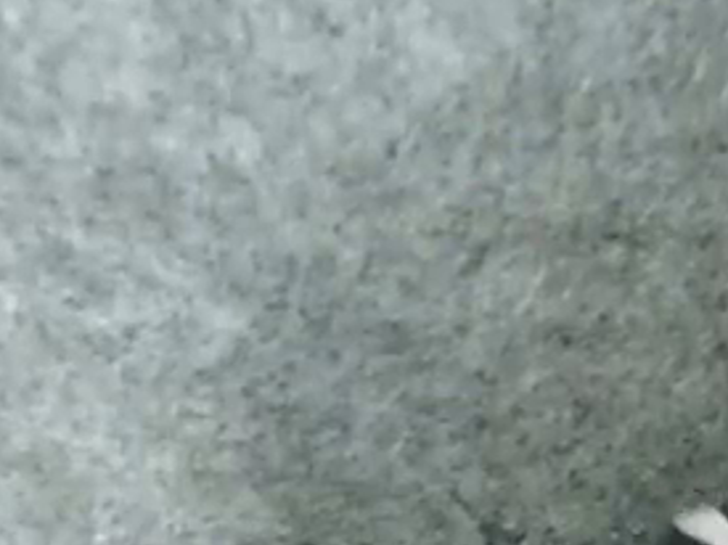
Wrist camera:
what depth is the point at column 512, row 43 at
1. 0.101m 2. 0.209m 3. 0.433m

1

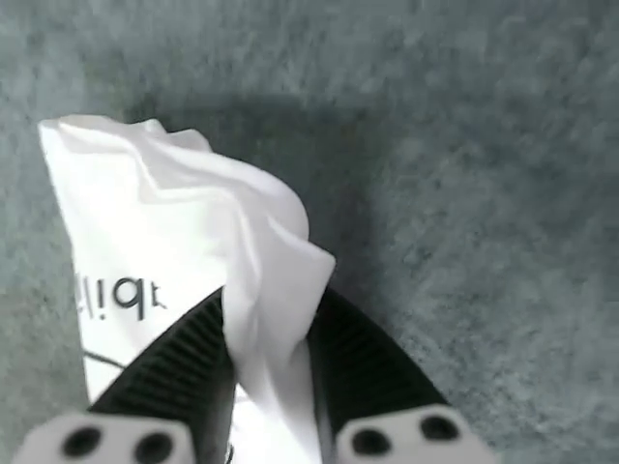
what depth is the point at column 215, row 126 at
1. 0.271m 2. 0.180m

2

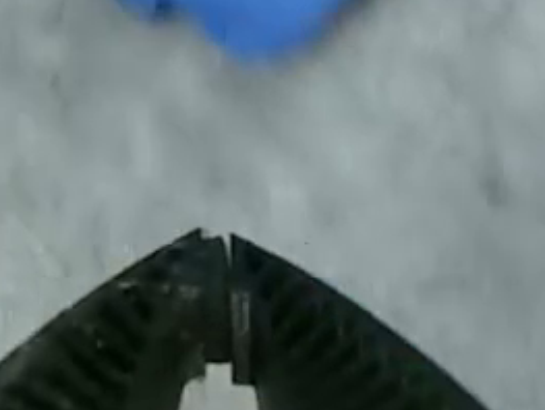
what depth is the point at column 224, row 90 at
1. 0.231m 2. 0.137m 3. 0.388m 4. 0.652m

1

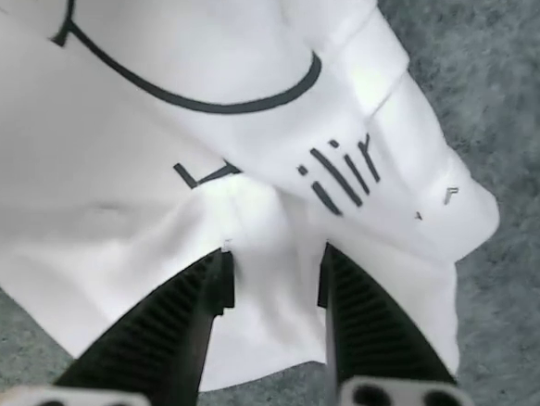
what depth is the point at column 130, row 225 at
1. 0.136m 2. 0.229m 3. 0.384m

1

